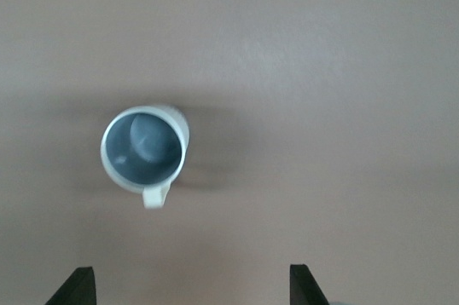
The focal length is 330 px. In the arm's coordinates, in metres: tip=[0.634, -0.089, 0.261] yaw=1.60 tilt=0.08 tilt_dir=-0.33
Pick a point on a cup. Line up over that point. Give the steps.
Cup: pixel (145, 151)
Where the gripper would land: (209, 159)
Gap right in the image ≈ -0.082 m
Gap up in the image ≈ 0.011 m
Image right, in the arm's axes = (cos(yaw), sin(yaw)) = (cos(1.60), sin(1.60)) = (-0.029, 1.000)
Image up, in the arm's axes = (-sin(yaw), cos(yaw)) = (-1.000, -0.029)
Move = gap right × image right + gap up × image up = -0.082 × (-0.029, 1.000) + 0.011 × (-1.000, -0.029) = (-0.009, -0.082) m
Target = tip + move = (0.634, -0.089) + (-0.009, -0.082) = (0.625, -0.171) m
Distance to move = √((-0.009)² + (-0.082)²) = 0.082 m
Already lined up (within 0.02 m)? 0.082 ≥ 0.02, so no
